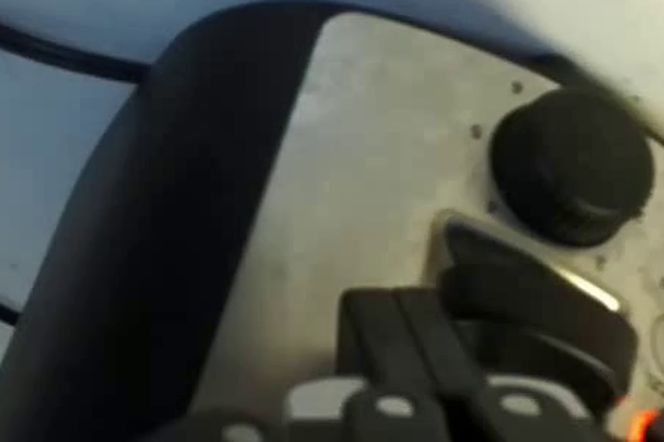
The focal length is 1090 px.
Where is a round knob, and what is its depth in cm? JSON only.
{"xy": [571, 157], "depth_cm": 18.6}
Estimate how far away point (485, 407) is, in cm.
12.9
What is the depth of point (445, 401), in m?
0.13
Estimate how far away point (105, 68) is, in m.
0.27
